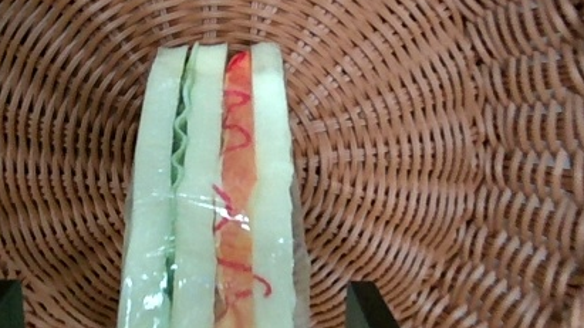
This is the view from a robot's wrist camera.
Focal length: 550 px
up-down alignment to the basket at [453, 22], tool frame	up: 8 centimetres
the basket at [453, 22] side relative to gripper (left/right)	right
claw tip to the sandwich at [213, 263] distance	1 centimetre
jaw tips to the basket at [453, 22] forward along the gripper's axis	7 centimetres
